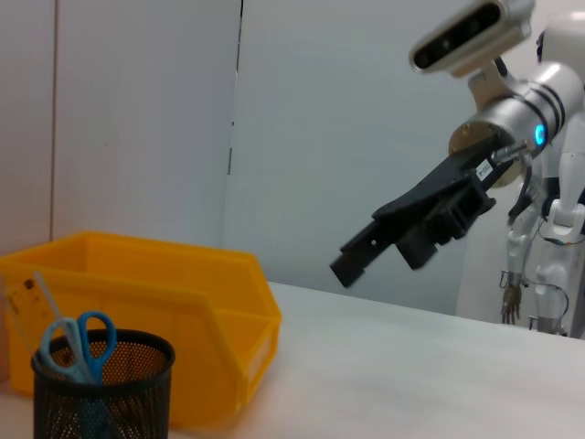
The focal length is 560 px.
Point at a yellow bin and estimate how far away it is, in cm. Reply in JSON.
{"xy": [165, 293], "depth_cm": 42.1}
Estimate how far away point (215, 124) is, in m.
0.837
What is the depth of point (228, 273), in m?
0.544
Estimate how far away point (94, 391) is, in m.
0.300
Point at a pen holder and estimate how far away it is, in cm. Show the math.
Location: (101, 394)
Endpoints: (34, 384), (170, 384)
Apparent span = 170 - 34 = 136 px
True span ~ 7.4 cm
Distance = focal length * true span / apparent span = 560 * 7.4 / 136 = 30.5 cm
